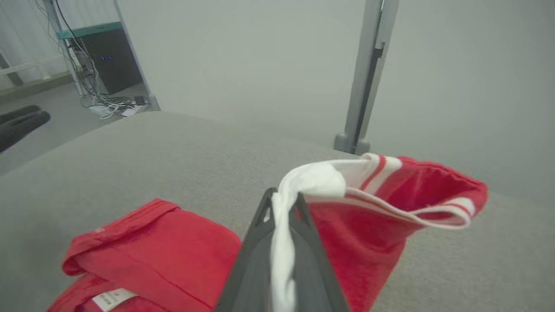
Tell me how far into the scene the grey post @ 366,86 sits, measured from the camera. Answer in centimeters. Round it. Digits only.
60
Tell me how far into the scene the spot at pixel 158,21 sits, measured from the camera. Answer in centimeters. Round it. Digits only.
82
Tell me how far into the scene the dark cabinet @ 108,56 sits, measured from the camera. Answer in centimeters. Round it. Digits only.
160
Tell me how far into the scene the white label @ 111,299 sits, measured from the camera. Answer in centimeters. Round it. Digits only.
18
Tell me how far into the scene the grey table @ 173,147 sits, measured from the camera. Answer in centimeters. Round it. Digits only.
42
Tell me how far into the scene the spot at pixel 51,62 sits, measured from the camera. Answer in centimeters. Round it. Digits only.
187
